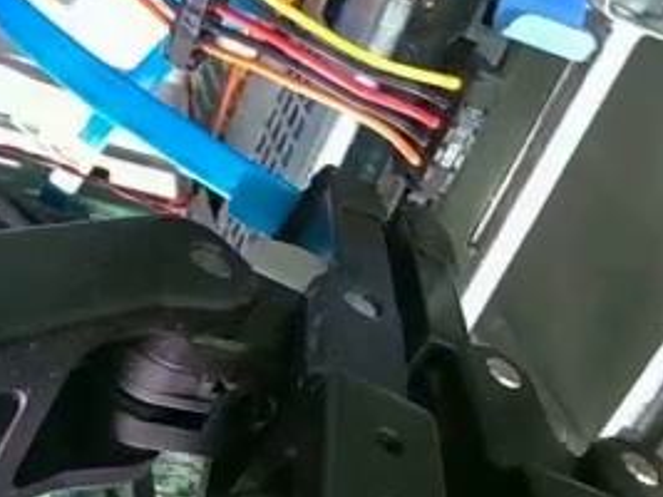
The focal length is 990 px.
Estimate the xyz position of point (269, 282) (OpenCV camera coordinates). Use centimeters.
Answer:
(-0.8, 0.4, 12.5)

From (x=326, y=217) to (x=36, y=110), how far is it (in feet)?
0.471

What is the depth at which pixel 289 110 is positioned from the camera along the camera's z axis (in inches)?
8.45

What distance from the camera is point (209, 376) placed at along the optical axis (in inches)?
4.38

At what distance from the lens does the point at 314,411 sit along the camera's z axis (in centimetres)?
9.2

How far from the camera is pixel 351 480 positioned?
3.23 inches

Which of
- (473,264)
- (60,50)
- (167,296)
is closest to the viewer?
(167,296)

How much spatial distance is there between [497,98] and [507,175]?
0.067 feet

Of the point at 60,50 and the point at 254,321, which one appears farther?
the point at 60,50

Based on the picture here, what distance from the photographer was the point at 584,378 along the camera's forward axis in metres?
0.236

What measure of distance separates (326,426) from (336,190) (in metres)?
0.066

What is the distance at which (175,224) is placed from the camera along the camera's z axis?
0.114 metres

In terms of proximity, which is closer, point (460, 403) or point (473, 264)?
point (460, 403)

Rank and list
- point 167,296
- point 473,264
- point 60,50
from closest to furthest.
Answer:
point 167,296, point 60,50, point 473,264

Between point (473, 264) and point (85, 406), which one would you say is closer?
point (85, 406)

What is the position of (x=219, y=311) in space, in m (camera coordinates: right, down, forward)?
(-0.012, 0.007, 0.110)

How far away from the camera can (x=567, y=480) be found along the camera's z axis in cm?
9.9

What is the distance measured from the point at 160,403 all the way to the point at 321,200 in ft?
0.162

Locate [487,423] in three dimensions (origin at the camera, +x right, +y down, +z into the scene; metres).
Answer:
(0.018, 0.020, 0.112)

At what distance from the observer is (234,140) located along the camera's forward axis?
0.813 feet

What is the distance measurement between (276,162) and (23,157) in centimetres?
9.3

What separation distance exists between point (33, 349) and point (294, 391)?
27 mm

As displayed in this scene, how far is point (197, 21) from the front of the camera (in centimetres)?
16.6
